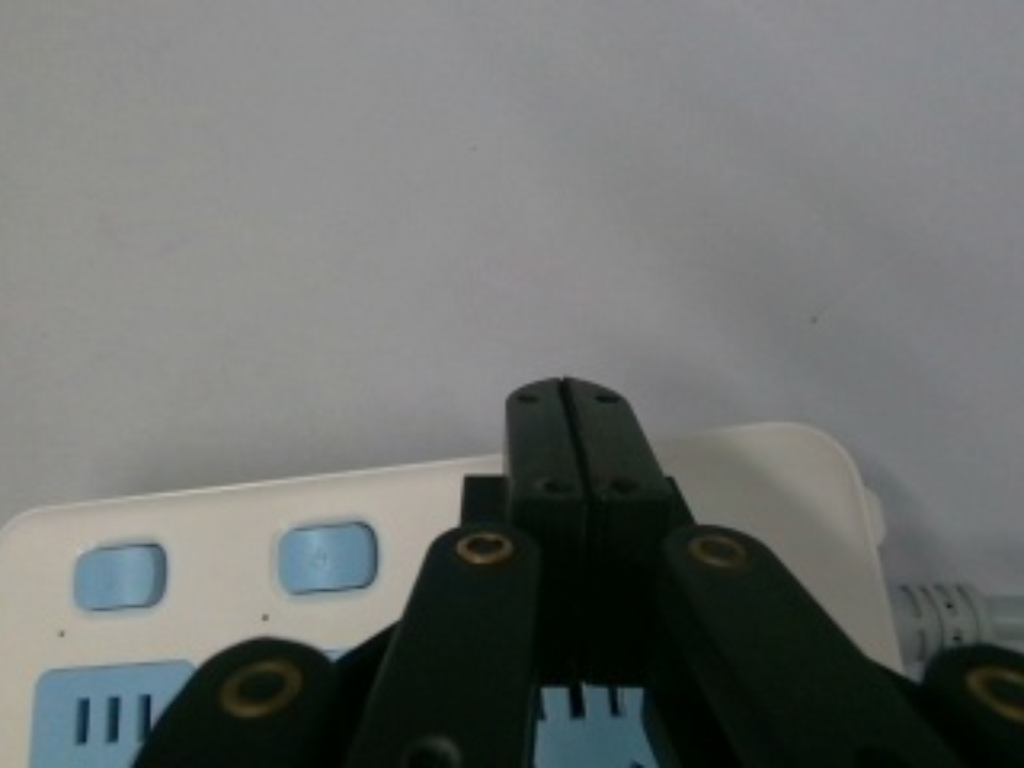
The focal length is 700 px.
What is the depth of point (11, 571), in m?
0.136
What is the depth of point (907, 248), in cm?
14.3
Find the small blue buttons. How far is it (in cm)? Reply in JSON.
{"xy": [324, 558], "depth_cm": 12.4}
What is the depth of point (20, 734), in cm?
12.7
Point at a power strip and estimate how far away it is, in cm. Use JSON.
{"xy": [209, 561], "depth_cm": 12.8}
